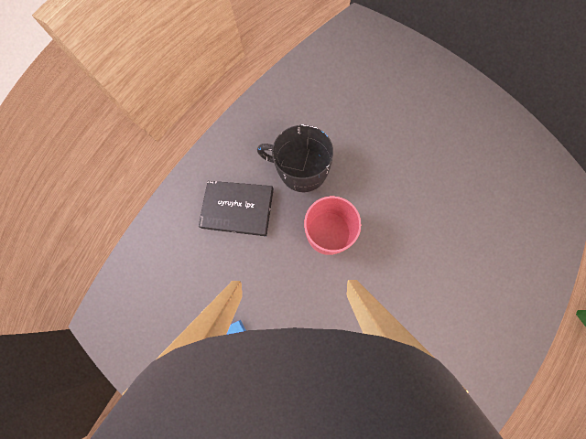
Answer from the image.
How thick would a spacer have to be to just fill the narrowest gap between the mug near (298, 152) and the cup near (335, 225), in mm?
32

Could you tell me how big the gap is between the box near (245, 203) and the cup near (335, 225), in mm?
59

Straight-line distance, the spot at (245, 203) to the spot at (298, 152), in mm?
120

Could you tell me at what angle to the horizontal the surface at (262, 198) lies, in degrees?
0

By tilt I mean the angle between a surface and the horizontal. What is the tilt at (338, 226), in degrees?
0

